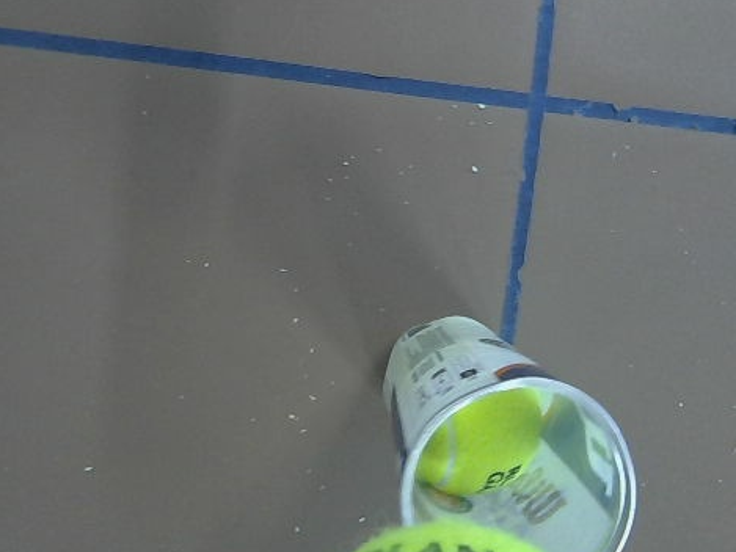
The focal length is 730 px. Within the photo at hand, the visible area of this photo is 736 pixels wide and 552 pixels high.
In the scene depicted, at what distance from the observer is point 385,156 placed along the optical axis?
17.37 inches

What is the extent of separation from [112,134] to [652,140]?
326mm

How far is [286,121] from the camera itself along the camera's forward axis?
0.44 m

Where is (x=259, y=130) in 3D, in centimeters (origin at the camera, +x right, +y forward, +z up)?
(-6.5, 43.9, 8.7)

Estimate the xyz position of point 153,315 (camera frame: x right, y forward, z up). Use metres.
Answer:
(-0.129, 0.445, -0.024)

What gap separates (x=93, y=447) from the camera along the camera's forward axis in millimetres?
448

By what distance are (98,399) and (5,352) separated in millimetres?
61

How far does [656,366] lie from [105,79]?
1.239 ft

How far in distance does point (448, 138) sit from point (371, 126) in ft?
0.15

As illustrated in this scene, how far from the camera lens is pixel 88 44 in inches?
17.13

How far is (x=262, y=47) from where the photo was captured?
43.6 centimetres

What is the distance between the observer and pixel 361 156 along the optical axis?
44.1 cm

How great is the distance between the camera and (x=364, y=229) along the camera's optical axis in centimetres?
44.3

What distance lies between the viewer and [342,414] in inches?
17.71

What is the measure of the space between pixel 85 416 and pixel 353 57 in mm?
270

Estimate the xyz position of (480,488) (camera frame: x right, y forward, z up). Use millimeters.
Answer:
(51, 327, -96)

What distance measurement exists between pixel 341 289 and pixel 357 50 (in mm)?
144

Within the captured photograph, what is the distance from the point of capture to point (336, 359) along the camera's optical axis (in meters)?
0.45
